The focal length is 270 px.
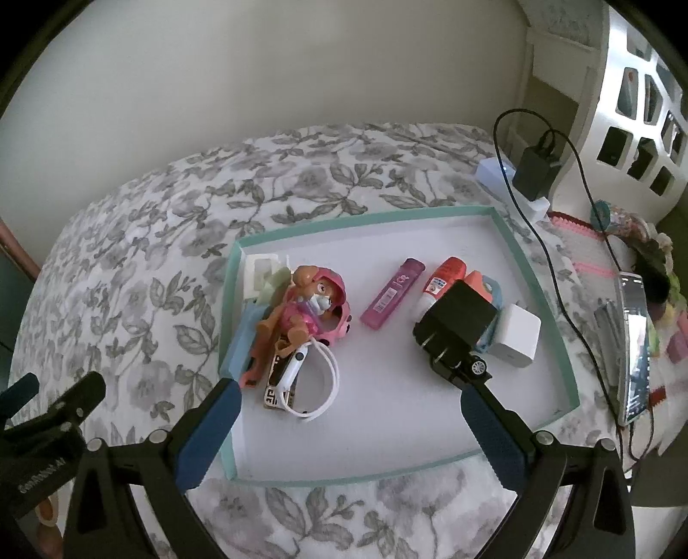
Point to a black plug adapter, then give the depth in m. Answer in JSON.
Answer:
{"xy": [458, 325], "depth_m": 0.151}

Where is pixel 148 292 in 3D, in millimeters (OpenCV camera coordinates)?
(-254, -14, 267)

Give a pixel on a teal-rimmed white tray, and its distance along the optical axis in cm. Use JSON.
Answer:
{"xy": [555, 327], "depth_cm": 18.0}

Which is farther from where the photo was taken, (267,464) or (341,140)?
(341,140)

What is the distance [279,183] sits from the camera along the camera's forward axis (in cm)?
32.9

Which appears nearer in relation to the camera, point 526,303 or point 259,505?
point 259,505

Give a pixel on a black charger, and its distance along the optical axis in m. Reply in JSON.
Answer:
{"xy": [533, 167], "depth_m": 0.223}

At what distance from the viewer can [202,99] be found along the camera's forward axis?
0.361 metres

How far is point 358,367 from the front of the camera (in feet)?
0.677

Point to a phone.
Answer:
[634, 340]

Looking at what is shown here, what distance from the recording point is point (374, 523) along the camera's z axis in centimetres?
14.6

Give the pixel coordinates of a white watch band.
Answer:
(318, 383)

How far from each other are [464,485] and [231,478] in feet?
0.589

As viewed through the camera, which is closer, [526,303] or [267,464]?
[267,464]

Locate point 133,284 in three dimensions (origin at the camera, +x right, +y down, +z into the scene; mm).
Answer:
(-298, -26, 278)

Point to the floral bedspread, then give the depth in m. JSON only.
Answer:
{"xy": [142, 275], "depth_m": 0.283}

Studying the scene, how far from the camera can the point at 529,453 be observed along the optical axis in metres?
0.054

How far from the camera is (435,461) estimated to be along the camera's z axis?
165 millimetres

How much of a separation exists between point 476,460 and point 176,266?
0.378 m

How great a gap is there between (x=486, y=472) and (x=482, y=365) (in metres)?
0.091

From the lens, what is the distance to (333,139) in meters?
0.388

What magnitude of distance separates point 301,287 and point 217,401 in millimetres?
115

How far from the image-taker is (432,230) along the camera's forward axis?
0.879 feet
